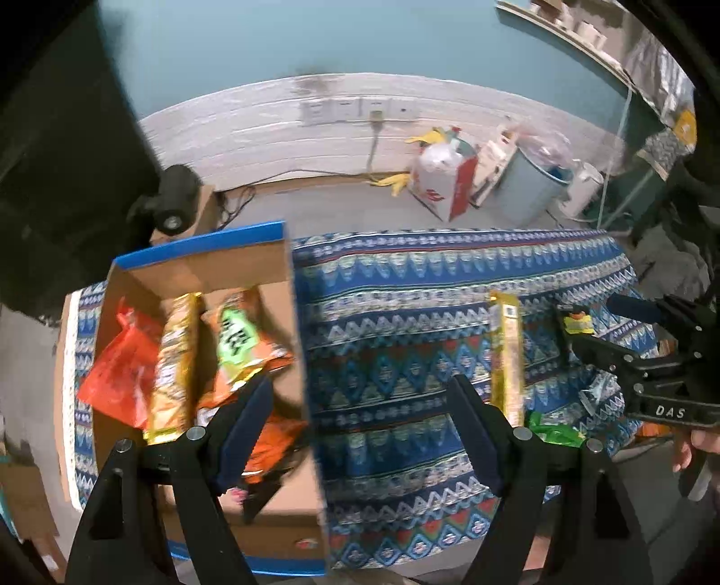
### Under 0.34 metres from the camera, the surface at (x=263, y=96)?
No.

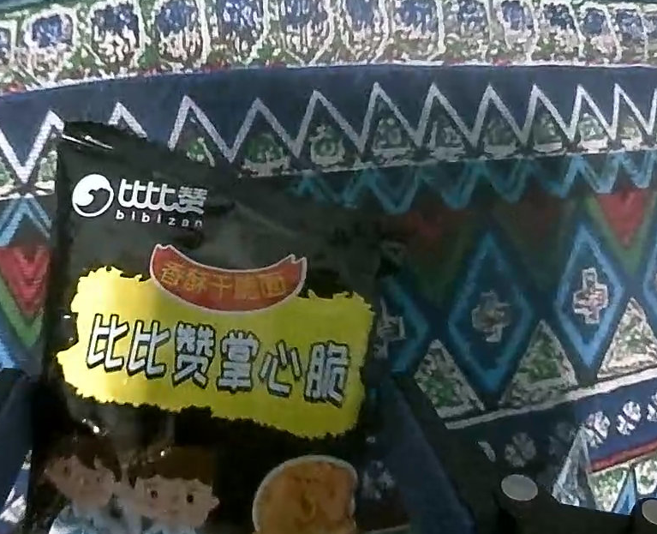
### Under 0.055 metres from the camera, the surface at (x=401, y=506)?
No.

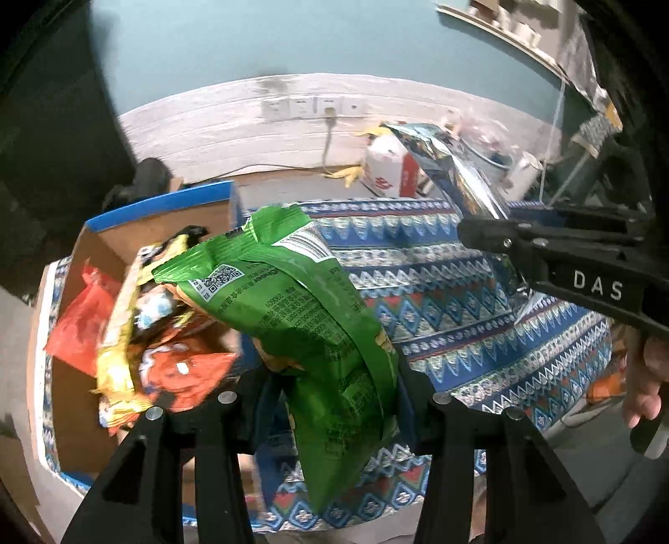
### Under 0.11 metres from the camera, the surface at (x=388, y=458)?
No.

